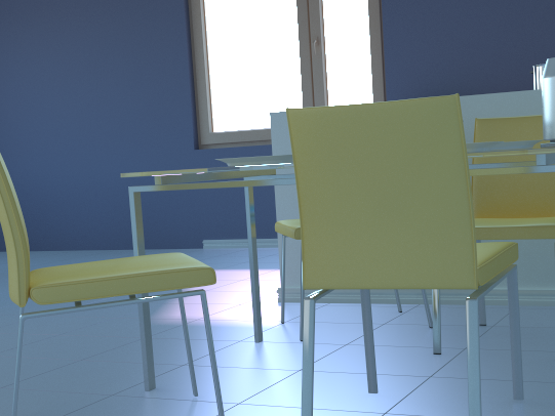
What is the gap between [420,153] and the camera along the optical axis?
5.58ft

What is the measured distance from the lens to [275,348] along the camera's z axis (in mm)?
2895

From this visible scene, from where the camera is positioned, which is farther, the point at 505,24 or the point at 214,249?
the point at 214,249

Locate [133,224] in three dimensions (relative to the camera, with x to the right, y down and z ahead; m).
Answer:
(-0.38, 0.05, 2.43)

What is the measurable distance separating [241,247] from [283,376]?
394 cm

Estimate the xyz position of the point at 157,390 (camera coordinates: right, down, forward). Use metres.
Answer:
(-0.32, 0.49, 2.45)

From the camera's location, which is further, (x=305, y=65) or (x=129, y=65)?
(x=129, y=65)

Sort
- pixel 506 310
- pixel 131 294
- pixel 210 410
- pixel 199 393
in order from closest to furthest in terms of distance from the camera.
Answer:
pixel 131 294
pixel 210 410
pixel 199 393
pixel 506 310

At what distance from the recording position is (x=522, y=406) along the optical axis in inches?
81.2

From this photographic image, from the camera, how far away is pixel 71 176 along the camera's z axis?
279 inches

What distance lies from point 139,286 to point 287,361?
0.88 meters

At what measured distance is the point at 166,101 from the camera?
21.8 feet

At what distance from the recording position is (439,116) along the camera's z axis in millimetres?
1670

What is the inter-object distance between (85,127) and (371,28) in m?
2.38

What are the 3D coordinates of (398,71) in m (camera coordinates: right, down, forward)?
(0.77, -0.87, 5.84)

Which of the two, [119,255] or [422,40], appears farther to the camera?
[119,255]

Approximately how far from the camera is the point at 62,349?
312 centimetres

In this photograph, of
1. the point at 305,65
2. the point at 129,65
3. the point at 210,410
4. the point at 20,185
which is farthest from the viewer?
the point at 20,185

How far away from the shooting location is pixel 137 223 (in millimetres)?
2433

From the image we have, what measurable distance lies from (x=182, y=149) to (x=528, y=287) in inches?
146

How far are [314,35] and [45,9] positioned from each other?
7.35ft

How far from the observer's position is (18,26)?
7.20 meters

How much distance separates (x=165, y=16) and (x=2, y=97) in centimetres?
164
